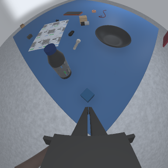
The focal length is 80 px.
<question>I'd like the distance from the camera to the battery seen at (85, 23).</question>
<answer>Depth: 38.2 centimeters.</answer>
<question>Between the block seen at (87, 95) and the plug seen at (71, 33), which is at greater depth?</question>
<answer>It's the plug.</answer>
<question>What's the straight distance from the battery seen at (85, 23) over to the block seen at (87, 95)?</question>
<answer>approx 41.8 centimeters</answer>
